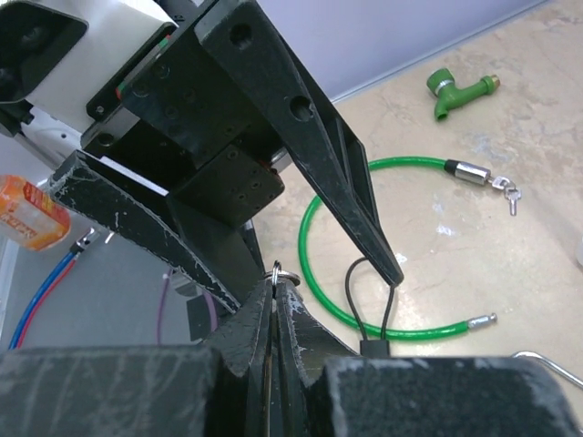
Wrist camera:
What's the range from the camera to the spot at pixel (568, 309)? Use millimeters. Approximately 424 millimeters
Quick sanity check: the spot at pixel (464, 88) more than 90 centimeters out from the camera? No
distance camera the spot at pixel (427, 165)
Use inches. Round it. Approximately 23 inches
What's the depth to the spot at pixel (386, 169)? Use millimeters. Approximately 608 millimeters
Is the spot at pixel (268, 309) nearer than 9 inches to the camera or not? Yes
